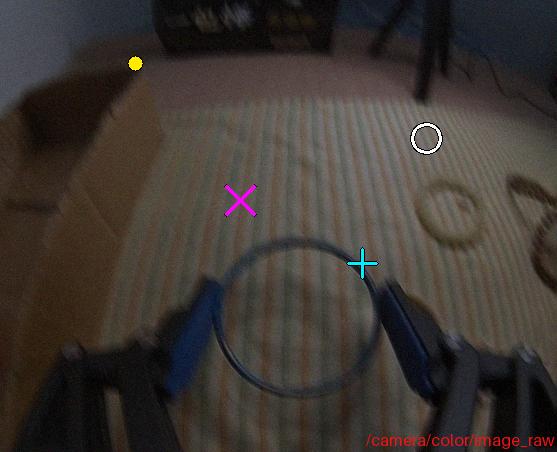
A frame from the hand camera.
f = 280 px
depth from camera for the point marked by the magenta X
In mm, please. 167 mm
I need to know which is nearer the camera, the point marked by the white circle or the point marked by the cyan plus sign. the point marked by the cyan plus sign
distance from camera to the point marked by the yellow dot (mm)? 146 mm
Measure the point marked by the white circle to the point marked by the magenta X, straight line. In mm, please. 163 mm
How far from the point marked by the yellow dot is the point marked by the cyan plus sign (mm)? 192 mm
